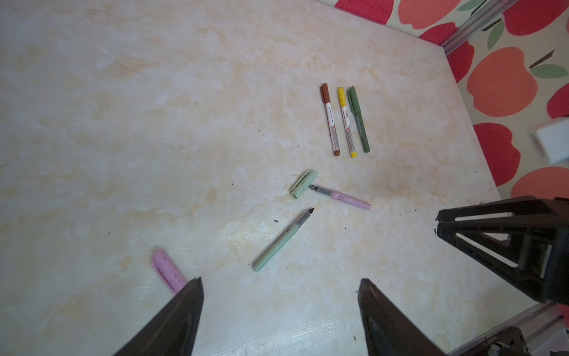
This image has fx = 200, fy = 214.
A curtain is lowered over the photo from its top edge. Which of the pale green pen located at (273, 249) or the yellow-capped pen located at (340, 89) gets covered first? The yellow-capped pen.
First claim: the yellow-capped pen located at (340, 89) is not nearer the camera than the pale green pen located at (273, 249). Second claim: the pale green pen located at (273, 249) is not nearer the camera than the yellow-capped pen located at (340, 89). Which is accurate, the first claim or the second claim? The first claim.
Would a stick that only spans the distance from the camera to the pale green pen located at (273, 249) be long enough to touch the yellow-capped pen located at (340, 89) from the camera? No.
